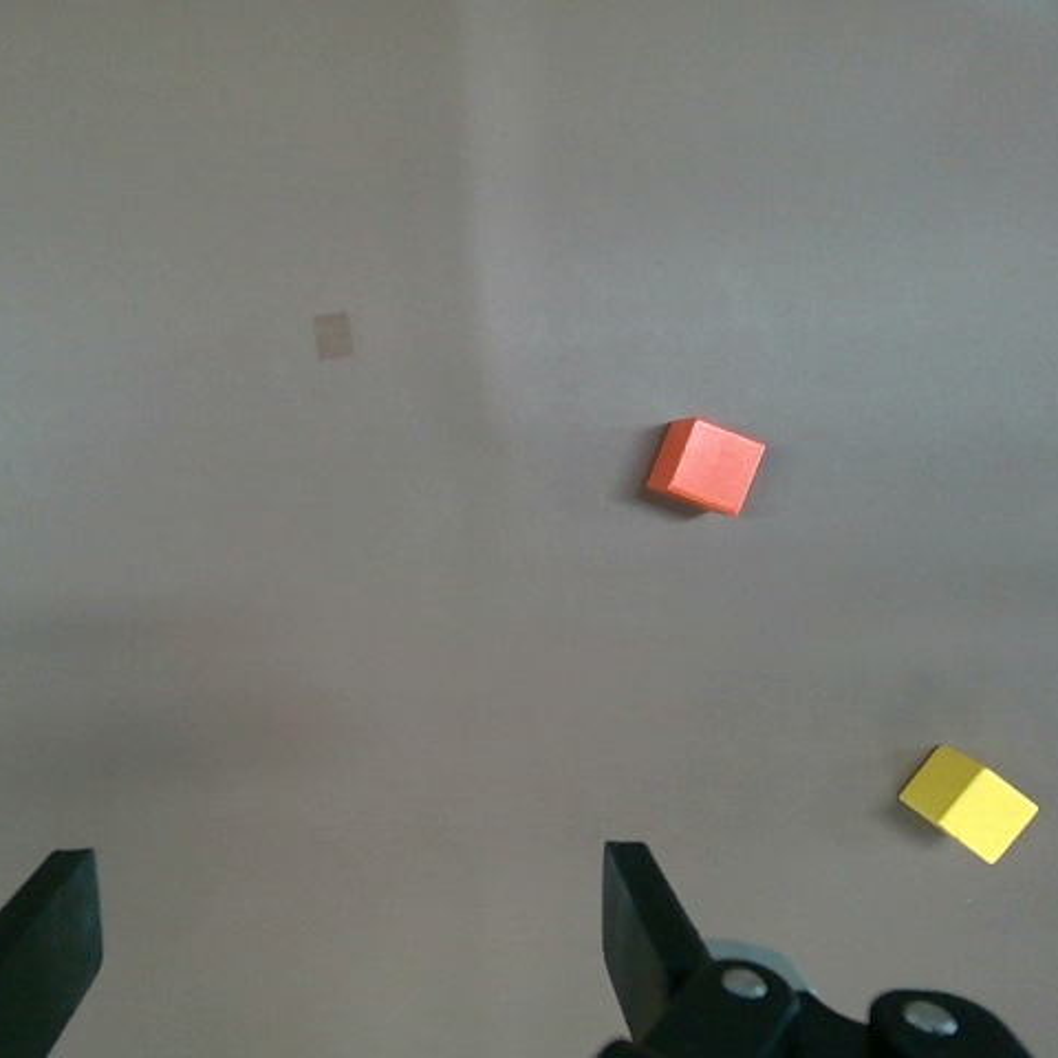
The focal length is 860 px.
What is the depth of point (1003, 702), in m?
0.602
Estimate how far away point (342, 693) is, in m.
0.587
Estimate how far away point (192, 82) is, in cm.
54.5
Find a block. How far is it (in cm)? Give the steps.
Position in the image: (955, 792)
Endpoints: (947, 831), (991, 770)
Span in pixels = sqrt((991 - 947)^2 + (831 - 770)^2) = 75 px
Physical span: about 5.0 cm
Distance from the camera = focal length * physical span / span in pixels = 860 * 5.0 / 75 = 57.3 cm
